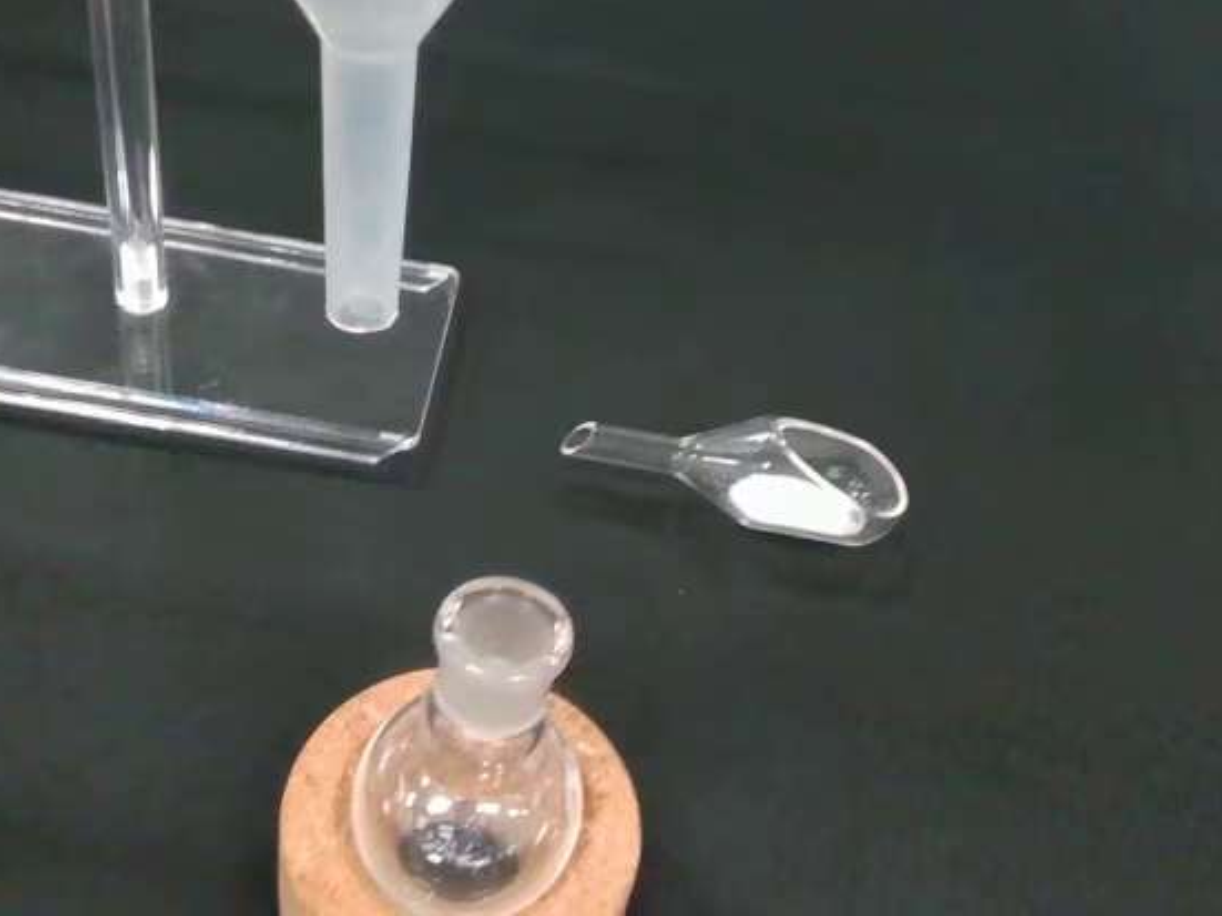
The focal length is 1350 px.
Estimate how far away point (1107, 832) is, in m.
0.352
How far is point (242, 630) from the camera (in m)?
0.359
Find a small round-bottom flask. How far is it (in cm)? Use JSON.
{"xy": [469, 792], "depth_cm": 27.2}
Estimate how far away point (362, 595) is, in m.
0.373
